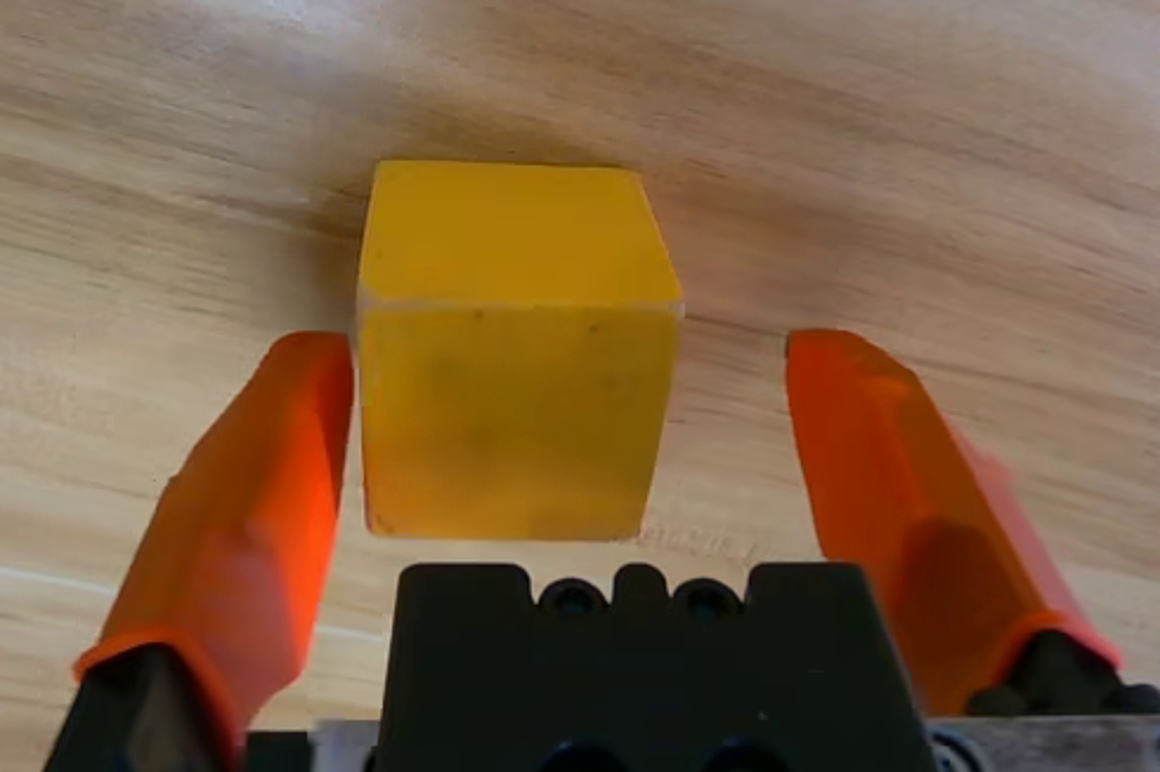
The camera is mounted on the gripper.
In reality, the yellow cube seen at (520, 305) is 3.7 cm wide.
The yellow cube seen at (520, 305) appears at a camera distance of 10.6 cm.
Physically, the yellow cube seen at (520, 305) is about 5.2 cm in length.
